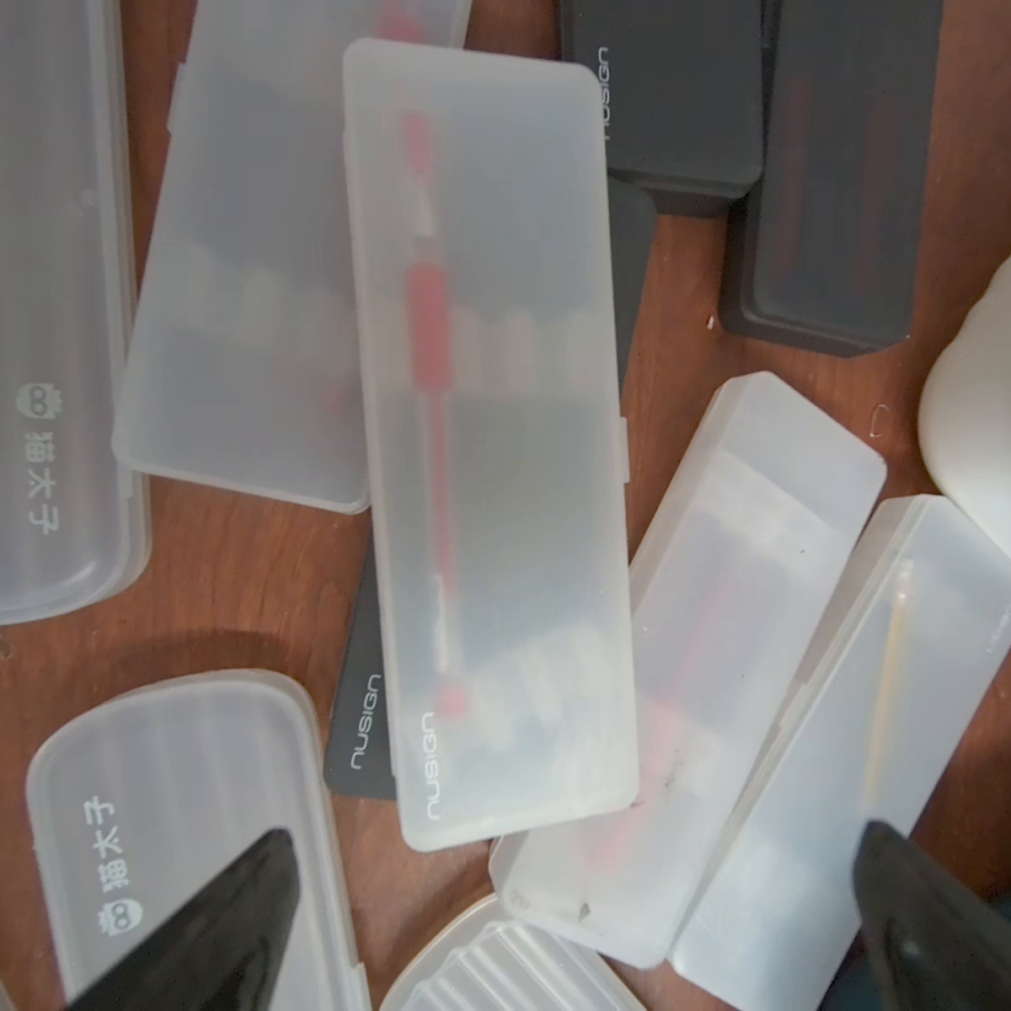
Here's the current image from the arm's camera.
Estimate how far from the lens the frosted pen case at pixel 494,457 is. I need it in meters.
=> ~0.161 m
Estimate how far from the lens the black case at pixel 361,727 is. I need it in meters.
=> ~0.172 m
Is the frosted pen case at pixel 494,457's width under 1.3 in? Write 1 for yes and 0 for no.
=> 0
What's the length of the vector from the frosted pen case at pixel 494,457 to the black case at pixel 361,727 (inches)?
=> ~3.4 in
